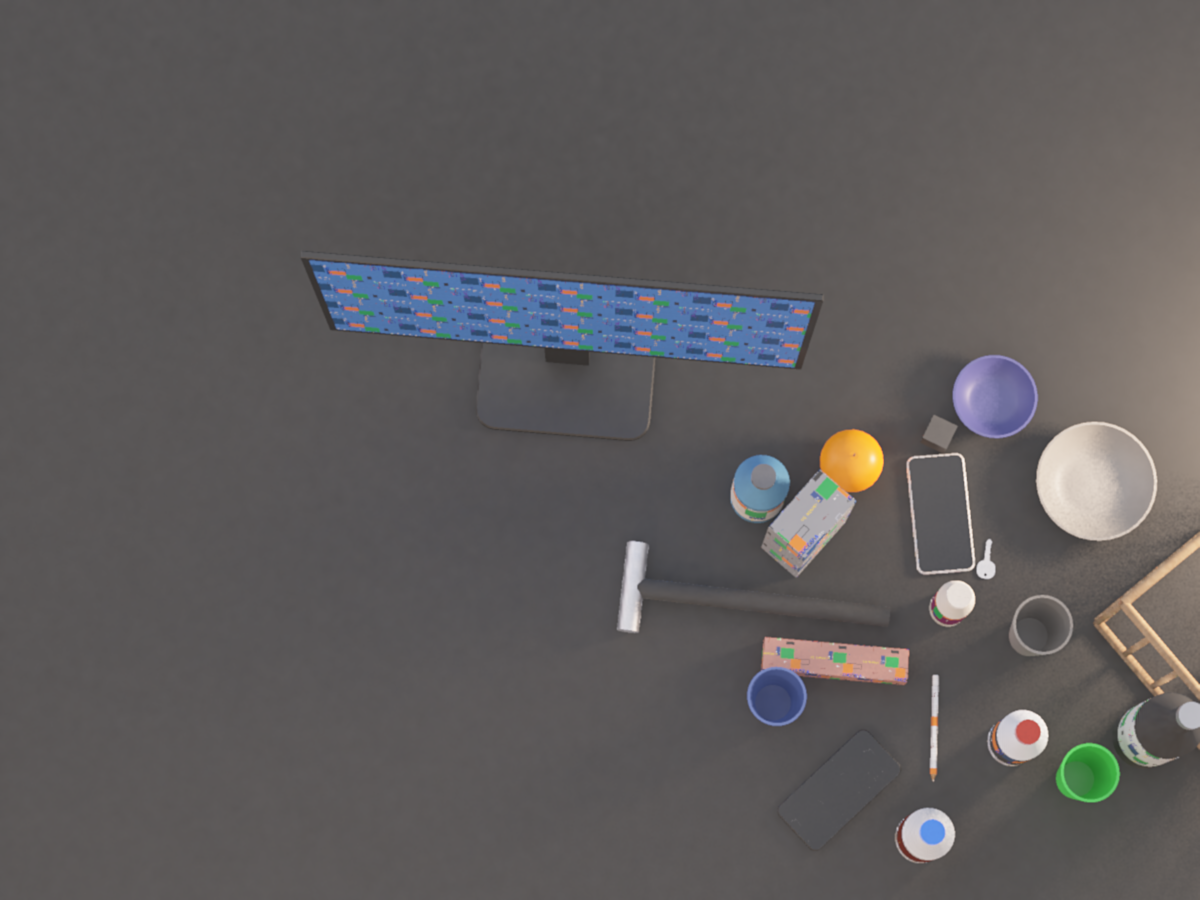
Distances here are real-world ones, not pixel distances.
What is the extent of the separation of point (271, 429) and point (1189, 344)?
1164mm

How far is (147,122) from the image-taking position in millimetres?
3708

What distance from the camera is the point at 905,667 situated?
3542mm

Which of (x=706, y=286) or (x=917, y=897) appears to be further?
(x=917, y=897)

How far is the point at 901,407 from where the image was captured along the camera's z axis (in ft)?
11.938

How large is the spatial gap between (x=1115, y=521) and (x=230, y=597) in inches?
43.56

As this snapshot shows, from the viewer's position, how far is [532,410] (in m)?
3.628

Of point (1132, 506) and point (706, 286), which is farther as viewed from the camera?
point (1132, 506)

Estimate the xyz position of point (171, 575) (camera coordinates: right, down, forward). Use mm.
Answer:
(-534, 156, 3600)

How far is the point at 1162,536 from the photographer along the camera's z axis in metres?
3.608

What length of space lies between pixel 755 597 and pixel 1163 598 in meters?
0.510

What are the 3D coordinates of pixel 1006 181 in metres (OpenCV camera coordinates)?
(0.520, -0.343, 3.693)

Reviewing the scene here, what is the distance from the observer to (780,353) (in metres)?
3.431

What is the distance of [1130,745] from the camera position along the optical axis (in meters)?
3.462

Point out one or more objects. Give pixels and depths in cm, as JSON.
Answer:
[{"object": "cup", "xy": [776, 696], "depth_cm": 356.8}]

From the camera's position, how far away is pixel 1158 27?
373.0cm

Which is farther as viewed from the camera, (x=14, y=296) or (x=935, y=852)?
(x=14, y=296)

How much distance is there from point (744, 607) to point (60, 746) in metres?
0.861
